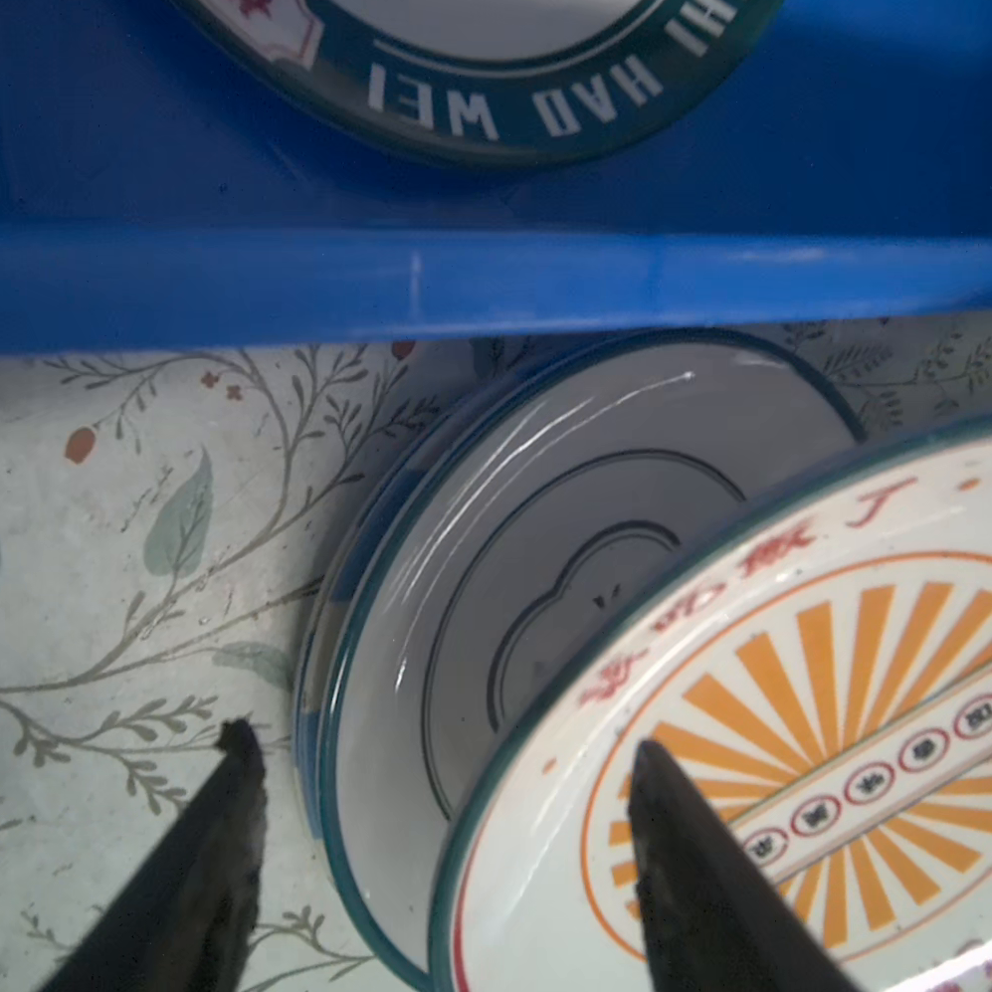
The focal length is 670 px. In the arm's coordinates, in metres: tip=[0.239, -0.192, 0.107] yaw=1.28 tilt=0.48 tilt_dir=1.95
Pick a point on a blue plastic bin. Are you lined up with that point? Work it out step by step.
Blue plastic bin: pixel (105, 288)
Spot straight below the gripper: (300, 538)
Offset right in the picture ≈ -0.036 m
Offset up in the picture ≈ 0.065 m
Picture right, in the arm's axes = (cos(yaw), sin(yaw)) = (cos(1.28), sin(1.28)) = (0.287, 0.958)
Picture up, in the arm's axes = (-sin(yaw), cos(yaw)) = (-0.958, 0.287)
Move = offset right × picture right + offset up × picture up = -0.036 × (0.287, 0.958) + 0.065 × (-0.958, 0.287) = (-0.073, -0.016) m
Target = tip + move = (0.239, -0.192) + (-0.073, -0.016) = (0.166, -0.208) m
Length of the move = √((-0.073)² + (-0.016)²) = 0.075 m
Lined up (within 0.02 m)? 0.075 ≥ 0.02, so no
